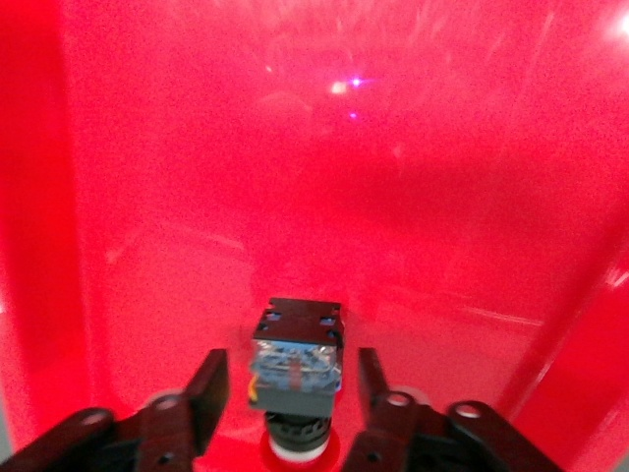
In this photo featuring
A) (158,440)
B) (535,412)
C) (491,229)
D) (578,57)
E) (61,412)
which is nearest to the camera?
(158,440)

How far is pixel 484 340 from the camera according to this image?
16.4cm

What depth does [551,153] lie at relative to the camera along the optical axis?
0.129 metres

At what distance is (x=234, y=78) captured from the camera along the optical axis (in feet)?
0.431

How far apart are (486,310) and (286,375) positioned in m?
0.086

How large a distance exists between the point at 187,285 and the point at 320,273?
0.061 metres

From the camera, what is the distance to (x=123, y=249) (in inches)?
6.57

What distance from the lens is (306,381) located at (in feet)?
0.458

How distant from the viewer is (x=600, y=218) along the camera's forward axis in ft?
0.447

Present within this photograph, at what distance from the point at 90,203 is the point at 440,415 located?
0.514ft

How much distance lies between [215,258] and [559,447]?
164 mm

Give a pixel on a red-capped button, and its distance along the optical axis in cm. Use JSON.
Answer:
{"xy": [297, 364], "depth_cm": 13.7}

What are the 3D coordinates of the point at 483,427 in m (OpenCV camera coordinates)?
(0.044, 0.049, 0.100)

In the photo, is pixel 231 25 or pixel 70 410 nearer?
pixel 231 25

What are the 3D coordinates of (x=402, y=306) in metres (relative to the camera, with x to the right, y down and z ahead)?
(0.036, 0.028, 0.162)

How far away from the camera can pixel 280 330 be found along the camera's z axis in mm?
140

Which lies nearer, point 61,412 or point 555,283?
point 555,283

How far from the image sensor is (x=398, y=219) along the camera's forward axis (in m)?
0.146
